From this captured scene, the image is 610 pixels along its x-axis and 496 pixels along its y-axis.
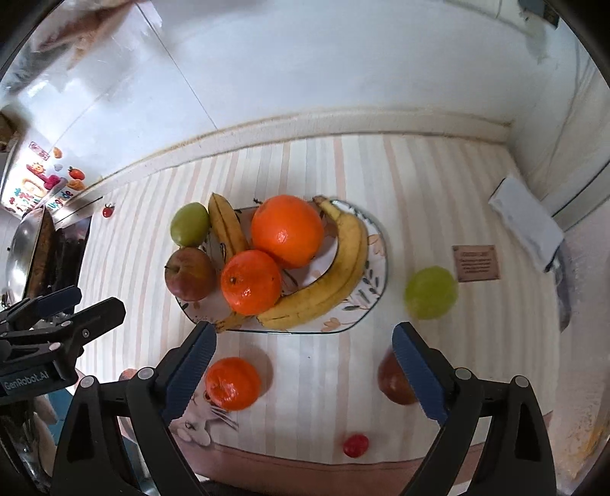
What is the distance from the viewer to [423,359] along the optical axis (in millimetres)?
75

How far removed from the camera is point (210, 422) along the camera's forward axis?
245 mm

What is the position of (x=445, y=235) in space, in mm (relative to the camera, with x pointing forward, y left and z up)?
(267, -187, 31)

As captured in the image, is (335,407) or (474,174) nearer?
(335,407)

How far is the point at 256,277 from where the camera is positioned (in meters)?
0.20

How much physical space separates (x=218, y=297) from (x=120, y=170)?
436 mm

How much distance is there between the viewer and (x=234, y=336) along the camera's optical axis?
27.9 cm

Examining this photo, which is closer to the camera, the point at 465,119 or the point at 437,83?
the point at 437,83

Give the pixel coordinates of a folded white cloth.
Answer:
(526, 218)

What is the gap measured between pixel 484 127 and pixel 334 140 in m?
0.29

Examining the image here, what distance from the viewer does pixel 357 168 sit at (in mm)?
323

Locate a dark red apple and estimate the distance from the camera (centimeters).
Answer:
(393, 380), 18.8 centimeters

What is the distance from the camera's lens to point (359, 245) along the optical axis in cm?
24.1

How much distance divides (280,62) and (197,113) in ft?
0.54

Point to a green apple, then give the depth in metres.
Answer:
(190,224), 0.261 metres

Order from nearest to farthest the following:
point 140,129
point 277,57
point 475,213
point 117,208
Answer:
point 277,57, point 475,213, point 140,129, point 117,208

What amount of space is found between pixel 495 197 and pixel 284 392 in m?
0.40

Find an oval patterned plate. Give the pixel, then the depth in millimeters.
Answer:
(376, 294), 240 millimeters

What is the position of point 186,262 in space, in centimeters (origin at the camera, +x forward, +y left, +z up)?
(24.6, 13.3, -0.4)

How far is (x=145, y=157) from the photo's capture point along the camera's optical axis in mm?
388

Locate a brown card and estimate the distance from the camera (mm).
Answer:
(477, 263), 247 mm

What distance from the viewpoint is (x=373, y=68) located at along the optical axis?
235mm
